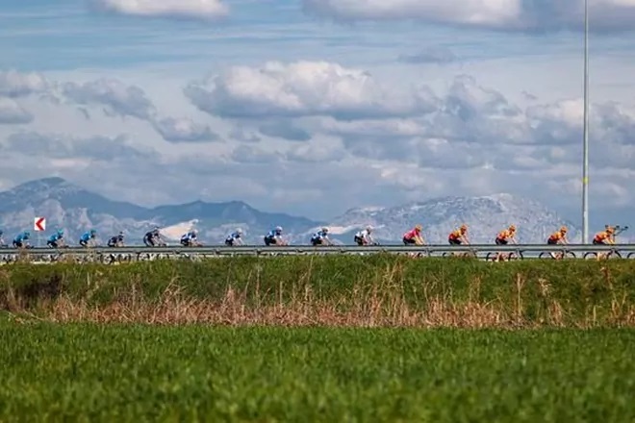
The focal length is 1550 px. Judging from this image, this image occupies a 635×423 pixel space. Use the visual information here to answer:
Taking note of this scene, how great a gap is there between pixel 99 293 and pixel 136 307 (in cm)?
1161

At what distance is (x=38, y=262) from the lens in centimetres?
6012

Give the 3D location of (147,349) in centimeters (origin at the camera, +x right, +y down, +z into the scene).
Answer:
(-294, 239, 2678)

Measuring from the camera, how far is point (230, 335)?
30.3 meters

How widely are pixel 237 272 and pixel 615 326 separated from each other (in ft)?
79.8

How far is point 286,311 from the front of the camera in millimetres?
39719

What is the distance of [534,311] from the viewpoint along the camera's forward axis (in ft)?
153

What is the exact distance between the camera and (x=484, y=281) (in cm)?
5231

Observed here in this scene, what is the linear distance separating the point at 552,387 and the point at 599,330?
12.6 metres

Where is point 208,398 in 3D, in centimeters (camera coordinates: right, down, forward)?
(-128, 219, 1816)

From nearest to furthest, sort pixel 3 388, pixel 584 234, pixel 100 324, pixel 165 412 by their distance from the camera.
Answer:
pixel 165 412 < pixel 3 388 < pixel 100 324 < pixel 584 234

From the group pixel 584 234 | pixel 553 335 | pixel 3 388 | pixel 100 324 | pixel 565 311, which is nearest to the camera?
pixel 3 388

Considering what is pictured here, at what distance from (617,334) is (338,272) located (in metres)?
26.3

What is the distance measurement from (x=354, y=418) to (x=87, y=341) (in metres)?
14.3

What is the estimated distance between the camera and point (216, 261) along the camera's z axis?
56.6m

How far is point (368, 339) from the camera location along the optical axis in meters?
27.9

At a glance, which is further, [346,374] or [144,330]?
[144,330]

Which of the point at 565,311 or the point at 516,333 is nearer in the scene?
the point at 516,333

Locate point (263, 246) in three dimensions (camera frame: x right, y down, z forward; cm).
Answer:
(-234, 151, 6650)

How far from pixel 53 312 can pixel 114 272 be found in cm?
1211

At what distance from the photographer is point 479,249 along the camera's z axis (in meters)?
60.8

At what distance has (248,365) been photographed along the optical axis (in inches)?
853

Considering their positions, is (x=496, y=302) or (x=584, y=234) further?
(x=584, y=234)
